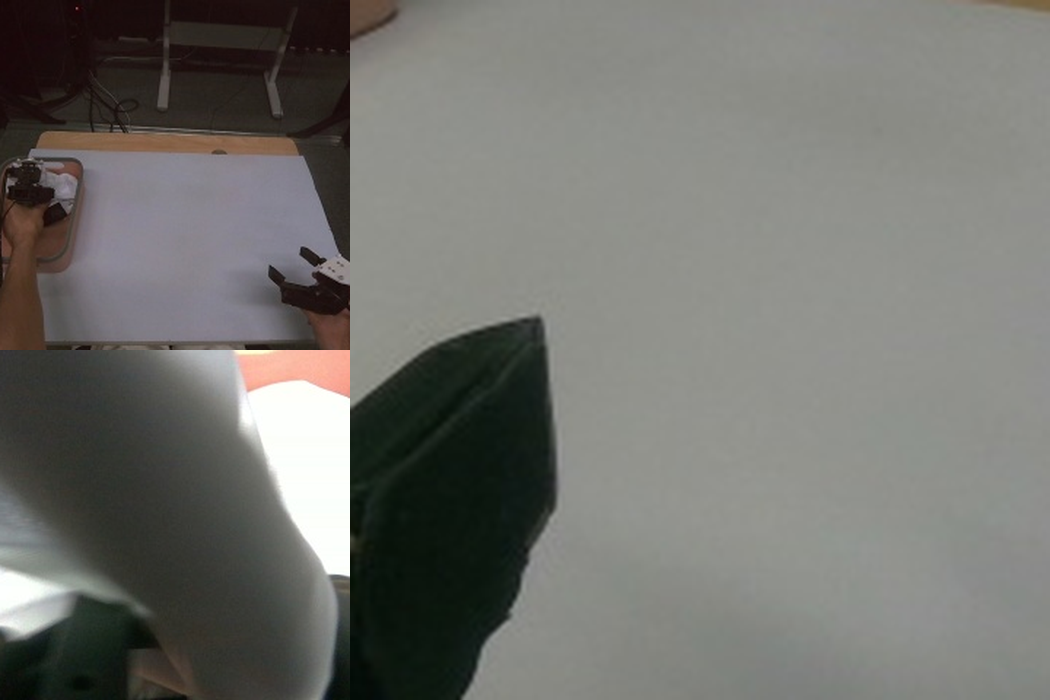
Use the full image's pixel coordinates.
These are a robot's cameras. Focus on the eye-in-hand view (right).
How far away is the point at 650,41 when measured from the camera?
452mm

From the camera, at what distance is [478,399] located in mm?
75

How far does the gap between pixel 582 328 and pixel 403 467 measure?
8.52 inches

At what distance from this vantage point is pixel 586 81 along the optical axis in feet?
1.38

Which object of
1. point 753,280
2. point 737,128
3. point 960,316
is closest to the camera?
point 960,316

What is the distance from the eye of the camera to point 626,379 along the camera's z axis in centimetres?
25.9

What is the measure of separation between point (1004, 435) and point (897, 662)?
6.9 cm

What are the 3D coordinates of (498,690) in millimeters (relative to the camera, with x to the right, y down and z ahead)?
(-41, 72, 194)

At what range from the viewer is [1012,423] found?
220 millimetres

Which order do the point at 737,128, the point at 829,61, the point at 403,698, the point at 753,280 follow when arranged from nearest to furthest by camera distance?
the point at 403,698 → the point at 753,280 → the point at 737,128 → the point at 829,61

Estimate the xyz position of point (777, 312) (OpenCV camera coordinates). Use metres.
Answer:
(0.025, -0.012, 0.270)

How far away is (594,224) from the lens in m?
0.33

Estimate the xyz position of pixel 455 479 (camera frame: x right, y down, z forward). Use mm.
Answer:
(-19, 10, 72)

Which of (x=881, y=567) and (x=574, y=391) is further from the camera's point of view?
(x=574, y=391)

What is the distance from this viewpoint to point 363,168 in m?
0.39

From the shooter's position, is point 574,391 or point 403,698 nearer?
point 403,698

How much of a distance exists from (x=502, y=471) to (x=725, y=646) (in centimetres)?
12.5

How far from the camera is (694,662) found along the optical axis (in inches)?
7.46

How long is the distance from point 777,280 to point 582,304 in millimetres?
64

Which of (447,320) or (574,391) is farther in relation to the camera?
(447,320)

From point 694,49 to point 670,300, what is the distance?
0.20 meters

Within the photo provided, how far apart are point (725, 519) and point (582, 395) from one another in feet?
0.21

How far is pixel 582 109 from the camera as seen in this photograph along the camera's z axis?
0.40 m
